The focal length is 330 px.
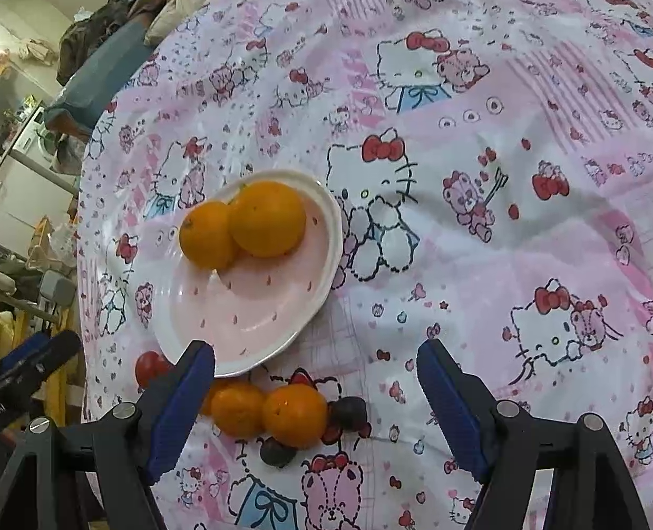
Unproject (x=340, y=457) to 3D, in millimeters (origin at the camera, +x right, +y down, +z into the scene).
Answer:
(10, 124, 184)

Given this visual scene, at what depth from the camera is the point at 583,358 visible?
137mm

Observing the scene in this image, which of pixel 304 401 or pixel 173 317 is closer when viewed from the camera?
pixel 304 401

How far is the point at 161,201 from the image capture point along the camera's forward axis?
1.222ft

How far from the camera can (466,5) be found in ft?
0.892

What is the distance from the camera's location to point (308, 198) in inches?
10.83

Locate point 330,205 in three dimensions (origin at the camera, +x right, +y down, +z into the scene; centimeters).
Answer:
(0.3, -4.6, 25.1)

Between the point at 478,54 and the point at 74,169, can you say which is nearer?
the point at 478,54

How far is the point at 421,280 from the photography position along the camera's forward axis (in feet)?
0.690

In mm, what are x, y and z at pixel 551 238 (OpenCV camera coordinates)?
(149, -17, 179)

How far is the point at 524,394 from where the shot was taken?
0.146 meters

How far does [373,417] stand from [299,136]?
271mm

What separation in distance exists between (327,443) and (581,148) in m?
0.276

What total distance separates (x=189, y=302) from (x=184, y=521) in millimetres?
211

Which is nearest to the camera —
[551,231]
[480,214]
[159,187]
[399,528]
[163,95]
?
[399,528]

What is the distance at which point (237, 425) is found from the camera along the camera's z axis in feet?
0.673

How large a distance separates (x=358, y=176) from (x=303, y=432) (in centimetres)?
19.6

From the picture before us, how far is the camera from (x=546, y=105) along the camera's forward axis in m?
0.188

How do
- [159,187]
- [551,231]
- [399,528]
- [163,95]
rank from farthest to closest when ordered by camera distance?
[163,95], [159,187], [551,231], [399,528]

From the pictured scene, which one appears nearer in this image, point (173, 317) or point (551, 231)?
point (551, 231)

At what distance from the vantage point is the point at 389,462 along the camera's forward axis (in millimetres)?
166

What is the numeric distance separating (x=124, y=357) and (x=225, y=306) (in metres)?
0.148

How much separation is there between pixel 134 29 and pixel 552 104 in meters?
0.928
